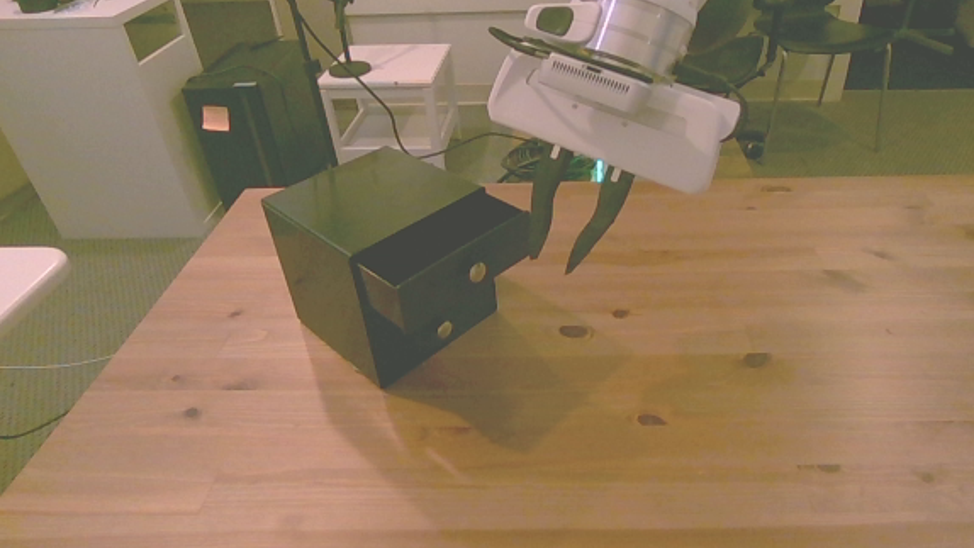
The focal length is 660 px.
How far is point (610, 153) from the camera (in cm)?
53.3
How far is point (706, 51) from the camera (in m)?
0.628
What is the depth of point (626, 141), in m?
0.528
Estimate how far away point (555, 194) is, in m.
0.572
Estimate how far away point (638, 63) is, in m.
0.503
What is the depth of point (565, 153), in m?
0.556
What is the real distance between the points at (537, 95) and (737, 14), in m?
0.205
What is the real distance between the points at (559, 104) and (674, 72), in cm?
9.7
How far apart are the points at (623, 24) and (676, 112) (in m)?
0.079
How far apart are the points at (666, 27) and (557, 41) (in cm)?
8.7
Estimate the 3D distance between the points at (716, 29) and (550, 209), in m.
0.228
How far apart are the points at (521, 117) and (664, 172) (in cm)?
13.1
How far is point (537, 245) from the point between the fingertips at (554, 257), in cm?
1.9
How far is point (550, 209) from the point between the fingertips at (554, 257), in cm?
4.2
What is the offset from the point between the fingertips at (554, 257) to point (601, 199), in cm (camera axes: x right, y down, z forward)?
3.9, -4.9, -2.8
